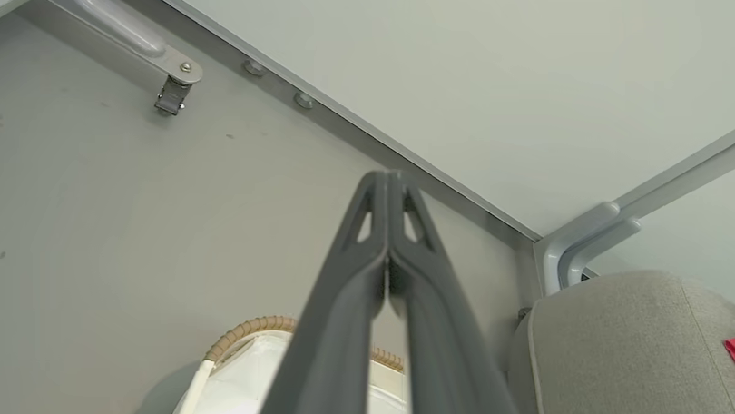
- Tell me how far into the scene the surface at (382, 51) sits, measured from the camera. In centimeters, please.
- It's about 69.0 cm away.
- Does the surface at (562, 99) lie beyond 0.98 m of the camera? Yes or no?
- no
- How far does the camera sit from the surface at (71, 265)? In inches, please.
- Somewhere near 19.0 in.
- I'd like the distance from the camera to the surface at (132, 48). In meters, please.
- The surface at (132, 48) sits about 0.587 m away.
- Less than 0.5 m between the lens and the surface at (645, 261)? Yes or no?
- no
